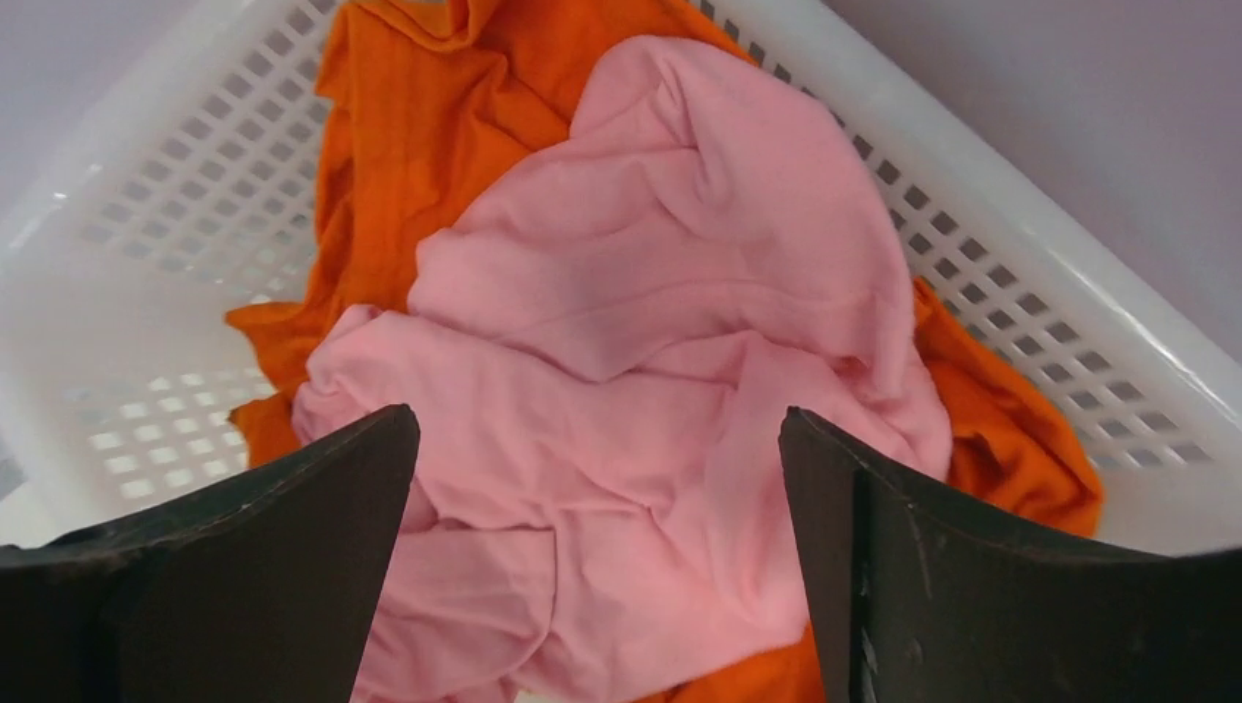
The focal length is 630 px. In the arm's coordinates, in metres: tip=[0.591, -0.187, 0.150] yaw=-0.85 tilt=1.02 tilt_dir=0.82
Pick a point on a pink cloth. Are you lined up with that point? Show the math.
Pink cloth: pixel (661, 292)
Going straight down, the gripper lands at: (628, 427)
Gap right in the image: about 0.012 m
Gap up in the image: about 0.044 m
Image right, in the arm's axes = (cos(yaw), sin(yaw)) = (cos(-0.85), sin(-0.85)) = (0.660, -0.751)
Image up, in the arm's axes = (-sin(yaw), cos(yaw)) = (0.751, 0.660)
Move = gap right * image right + gap up * image up = 0.012 * (0.660, -0.751) + 0.044 * (0.751, 0.660) = (0.041, 0.020) m
Goal = tip + move = (0.591, -0.187) + (0.041, 0.020) = (0.632, -0.167) m
Distance to move = sqrt(0.041^2 + 0.020^2) = 0.046 m
Lined up (within 0.02 m)? 0.046 >= 0.02, so no
